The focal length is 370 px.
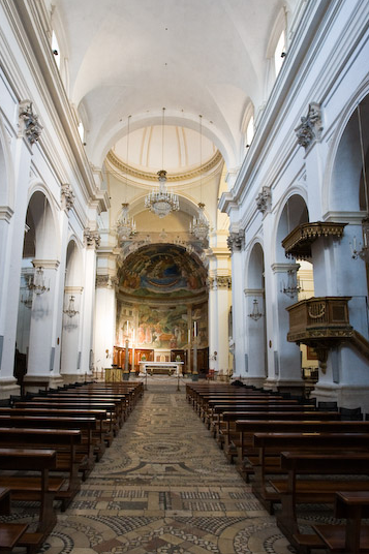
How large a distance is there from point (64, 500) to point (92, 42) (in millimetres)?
13699

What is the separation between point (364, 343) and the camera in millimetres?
7055

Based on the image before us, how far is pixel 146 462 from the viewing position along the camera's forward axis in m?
4.67

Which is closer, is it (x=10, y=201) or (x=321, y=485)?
(x=321, y=485)

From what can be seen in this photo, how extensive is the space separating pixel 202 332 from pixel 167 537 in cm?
2542

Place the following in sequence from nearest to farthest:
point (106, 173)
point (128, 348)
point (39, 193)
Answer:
1. point (39, 193)
2. point (106, 173)
3. point (128, 348)

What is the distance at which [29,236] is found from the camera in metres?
15.1

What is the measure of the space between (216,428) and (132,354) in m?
23.2

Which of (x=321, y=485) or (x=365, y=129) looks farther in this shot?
(x=365, y=129)

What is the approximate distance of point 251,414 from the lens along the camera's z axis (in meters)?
5.02

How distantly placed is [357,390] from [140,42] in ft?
42.9

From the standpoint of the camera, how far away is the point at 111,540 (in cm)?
256

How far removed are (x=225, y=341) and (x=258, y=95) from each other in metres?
13.1

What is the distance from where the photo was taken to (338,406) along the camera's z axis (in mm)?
6913

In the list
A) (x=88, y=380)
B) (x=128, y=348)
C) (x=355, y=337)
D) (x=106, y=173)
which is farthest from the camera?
(x=128, y=348)

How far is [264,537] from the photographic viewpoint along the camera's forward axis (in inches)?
106

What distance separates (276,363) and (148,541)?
27.8 ft

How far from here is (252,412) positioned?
17.0ft

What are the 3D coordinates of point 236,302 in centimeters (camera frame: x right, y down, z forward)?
(210, 109, 1546)

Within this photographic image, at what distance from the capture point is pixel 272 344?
11.0 meters

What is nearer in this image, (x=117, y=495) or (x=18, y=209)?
(x=117, y=495)

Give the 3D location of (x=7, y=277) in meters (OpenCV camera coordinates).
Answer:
(-3.62, 0.02, 7.42)

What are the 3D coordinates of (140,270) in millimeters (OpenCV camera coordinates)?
(-3547, -447, 29263)
